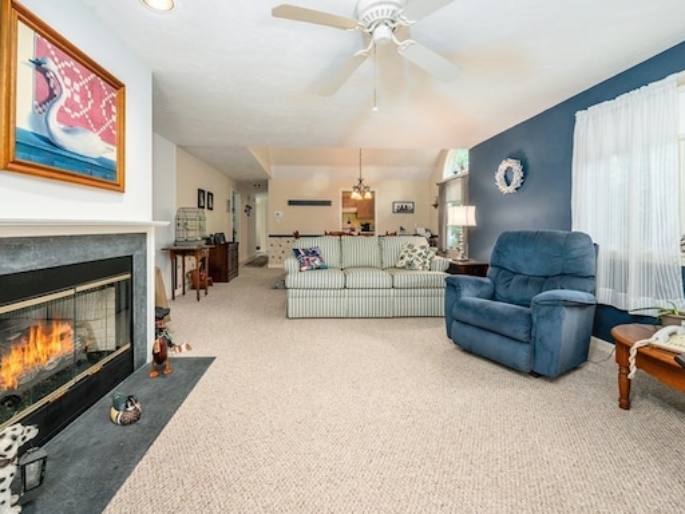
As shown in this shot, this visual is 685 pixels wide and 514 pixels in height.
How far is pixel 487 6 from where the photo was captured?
76.2 inches

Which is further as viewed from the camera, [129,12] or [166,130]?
[166,130]

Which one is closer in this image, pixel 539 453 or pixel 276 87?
pixel 539 453

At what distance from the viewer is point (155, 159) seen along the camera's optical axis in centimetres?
457

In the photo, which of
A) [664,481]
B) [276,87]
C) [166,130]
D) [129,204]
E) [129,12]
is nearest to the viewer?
[664,481]

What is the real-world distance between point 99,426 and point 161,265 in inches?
137

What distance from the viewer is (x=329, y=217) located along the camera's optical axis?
915 cm

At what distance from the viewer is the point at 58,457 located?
149 cm

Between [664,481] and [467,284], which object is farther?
[467,284]

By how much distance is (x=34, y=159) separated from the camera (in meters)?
1.44

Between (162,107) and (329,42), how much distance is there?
221 cm

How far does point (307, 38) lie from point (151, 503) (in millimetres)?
2650

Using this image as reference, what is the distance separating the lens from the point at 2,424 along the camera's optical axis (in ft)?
4.46

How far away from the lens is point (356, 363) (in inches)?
106

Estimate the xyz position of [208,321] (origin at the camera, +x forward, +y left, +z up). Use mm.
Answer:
(3791, 1582, -757)

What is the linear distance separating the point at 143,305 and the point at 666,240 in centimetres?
392

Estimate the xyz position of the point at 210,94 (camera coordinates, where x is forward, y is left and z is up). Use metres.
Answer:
(3.10, 1.28, 1.57)

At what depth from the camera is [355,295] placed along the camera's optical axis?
410cm

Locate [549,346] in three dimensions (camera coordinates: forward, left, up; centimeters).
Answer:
(234, -141, -61)

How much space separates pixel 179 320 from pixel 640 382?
14.0ft

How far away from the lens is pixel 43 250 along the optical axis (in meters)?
1.54

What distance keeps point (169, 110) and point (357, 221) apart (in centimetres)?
791

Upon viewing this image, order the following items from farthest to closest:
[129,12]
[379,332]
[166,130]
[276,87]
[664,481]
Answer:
[166,130] > [379,332] > [276,87] > [129,12] > [664,481]
